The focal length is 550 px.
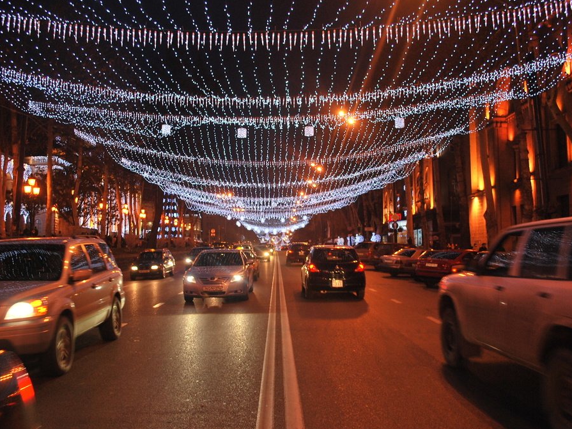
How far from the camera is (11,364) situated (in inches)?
137

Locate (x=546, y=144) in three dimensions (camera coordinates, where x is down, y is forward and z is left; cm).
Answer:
(-367, 2882, -1361)

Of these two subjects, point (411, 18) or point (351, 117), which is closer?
point (411, 18)

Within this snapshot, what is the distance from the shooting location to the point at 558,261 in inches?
207

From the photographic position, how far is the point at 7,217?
168ft

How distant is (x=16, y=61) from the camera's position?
72.9 ft

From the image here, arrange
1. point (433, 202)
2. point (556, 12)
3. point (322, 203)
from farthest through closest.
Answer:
point (322, 203) > point (433, 202) > point (556, 12)

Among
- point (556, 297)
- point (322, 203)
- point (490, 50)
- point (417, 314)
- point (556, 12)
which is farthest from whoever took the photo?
point (322, 203)

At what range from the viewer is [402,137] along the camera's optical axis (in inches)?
1465

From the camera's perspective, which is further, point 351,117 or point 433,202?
point 433,202

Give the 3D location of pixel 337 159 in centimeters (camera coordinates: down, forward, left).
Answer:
(-394, 3922, -370)

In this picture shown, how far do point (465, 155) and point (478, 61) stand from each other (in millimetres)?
19595

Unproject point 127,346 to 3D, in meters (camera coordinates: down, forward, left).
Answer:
(2.24, 9.22, 2.69)

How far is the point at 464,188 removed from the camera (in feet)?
114

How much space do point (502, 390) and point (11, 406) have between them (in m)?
5.44

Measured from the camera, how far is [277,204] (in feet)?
224

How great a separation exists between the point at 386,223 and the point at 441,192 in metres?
16.2

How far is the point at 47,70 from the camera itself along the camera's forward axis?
24.0 m

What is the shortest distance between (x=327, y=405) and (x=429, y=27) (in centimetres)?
1393

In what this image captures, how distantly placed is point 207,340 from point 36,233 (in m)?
28.0

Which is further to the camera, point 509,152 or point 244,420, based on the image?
point 509,152

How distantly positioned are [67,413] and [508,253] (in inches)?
205

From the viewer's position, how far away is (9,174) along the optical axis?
47651 millimetres
